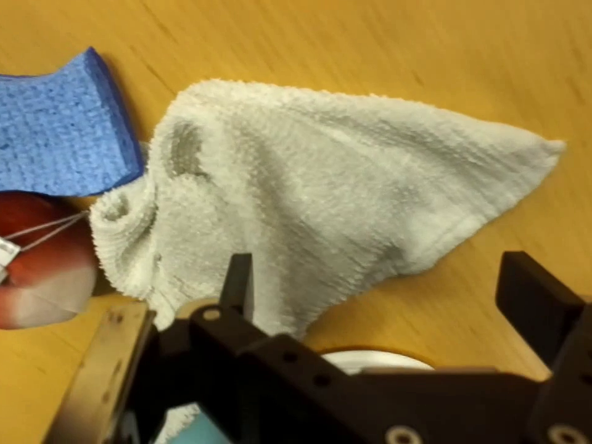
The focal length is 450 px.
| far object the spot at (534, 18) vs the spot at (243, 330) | the spot at (534, 18) |
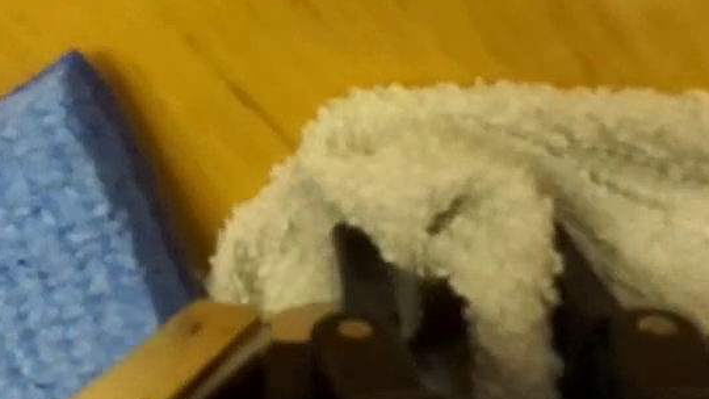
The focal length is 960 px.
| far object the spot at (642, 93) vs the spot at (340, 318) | the spot at (642, 93) |
